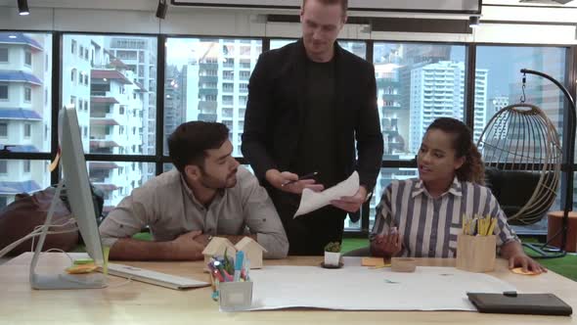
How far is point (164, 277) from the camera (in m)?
1.553
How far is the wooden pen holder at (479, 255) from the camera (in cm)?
174.3
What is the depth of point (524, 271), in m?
1.767
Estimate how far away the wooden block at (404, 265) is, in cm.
170.2
